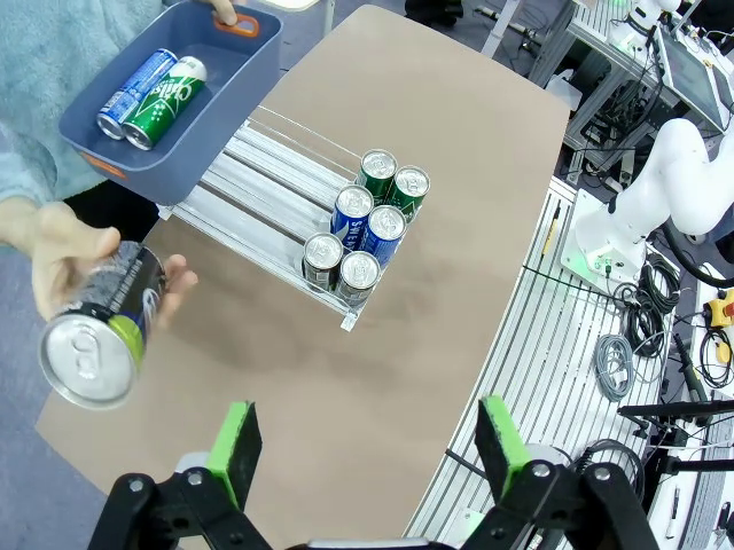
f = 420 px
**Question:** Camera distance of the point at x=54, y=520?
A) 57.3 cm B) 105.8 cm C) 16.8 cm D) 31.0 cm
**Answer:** B) 105.8 cm

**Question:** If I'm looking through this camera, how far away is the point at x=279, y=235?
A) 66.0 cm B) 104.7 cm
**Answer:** A) 66.0 cm

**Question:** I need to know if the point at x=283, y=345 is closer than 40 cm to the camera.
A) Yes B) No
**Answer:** B) No

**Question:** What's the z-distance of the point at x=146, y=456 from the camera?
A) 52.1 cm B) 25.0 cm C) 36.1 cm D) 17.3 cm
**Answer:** A) 52.1 cm

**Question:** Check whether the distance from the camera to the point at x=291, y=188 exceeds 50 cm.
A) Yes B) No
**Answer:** A) Yes

